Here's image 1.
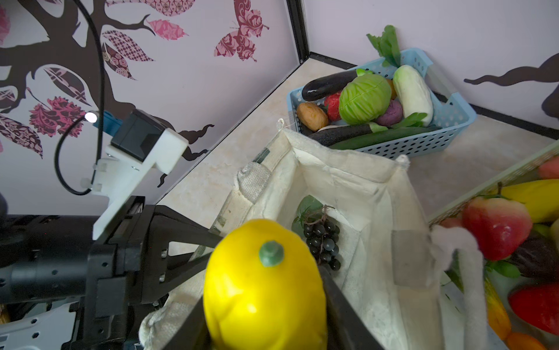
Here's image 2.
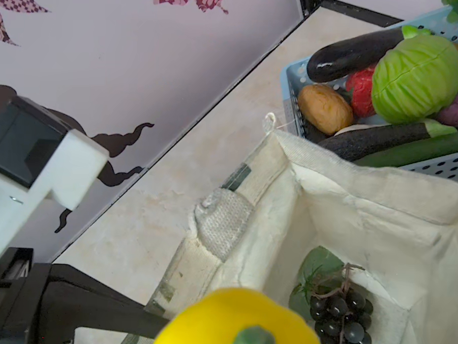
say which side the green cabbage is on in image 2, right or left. right
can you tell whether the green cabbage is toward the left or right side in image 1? right
